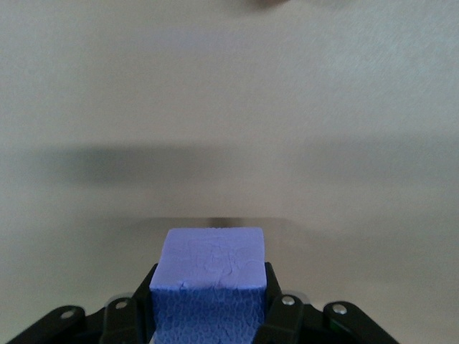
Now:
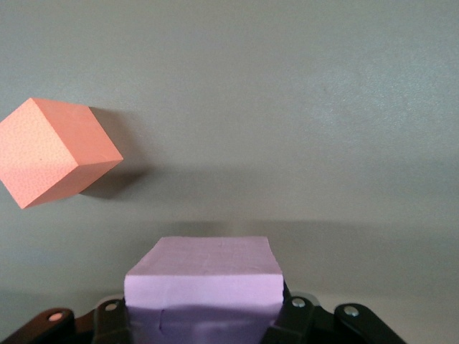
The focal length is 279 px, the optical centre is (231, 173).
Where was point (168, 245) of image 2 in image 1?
moved
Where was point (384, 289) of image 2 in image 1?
out of view
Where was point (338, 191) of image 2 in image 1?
out of view
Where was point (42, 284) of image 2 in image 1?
[224, 145]
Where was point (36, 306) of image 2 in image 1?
[212, 176]
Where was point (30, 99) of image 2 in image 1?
out of view
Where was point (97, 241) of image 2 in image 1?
[317, 75]
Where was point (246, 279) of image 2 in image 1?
moved
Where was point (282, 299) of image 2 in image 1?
on the gripper
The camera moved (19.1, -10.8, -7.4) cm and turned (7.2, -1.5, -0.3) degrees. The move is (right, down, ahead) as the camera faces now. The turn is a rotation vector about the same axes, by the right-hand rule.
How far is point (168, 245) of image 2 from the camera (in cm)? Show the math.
Same point in image 1: it moved, so can't triangulate
Depth by eye ≈ 14.9 cm
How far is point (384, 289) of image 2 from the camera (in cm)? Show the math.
Same point in image 1: out of view, so can't triangulate
Depth by eye ≈ 23.5 cm
